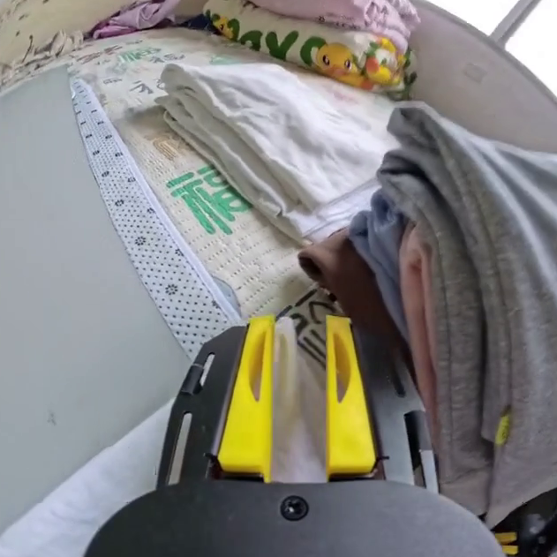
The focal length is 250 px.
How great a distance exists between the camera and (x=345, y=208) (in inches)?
12.04

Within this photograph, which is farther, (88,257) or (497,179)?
(88,257)

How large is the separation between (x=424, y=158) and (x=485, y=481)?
0.303m

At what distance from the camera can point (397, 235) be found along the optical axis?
212 mm

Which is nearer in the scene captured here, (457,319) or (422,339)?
(457,319)

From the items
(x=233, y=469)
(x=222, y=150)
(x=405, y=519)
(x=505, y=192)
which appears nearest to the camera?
(x=405, y=519)

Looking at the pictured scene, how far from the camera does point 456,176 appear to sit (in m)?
0.135

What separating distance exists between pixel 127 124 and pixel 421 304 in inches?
20.25

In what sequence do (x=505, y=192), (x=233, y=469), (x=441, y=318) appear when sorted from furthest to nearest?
(x=441, y=318) → (x=505, y=192) → (x=233, y=469)

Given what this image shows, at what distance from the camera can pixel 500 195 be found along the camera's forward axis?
120mm

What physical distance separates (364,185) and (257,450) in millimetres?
350

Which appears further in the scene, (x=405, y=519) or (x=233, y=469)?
(x=233, y=469)

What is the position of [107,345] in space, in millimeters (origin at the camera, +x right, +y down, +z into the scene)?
(-146, 51, 177)

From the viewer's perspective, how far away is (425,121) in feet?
0.452

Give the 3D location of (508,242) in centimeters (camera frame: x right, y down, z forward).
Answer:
(14.7, -3.0, 11.8)

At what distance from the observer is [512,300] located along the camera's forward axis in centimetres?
11.7

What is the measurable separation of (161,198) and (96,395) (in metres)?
0.227

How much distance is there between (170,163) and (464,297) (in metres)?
0.377

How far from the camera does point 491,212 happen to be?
0.122 meters

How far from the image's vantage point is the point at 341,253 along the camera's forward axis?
25.7 cm

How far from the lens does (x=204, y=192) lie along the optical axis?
0.305m

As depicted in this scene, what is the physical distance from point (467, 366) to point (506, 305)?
0.063m

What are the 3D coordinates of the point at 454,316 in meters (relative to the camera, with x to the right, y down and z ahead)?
(0.132, 0.025, 0.155)
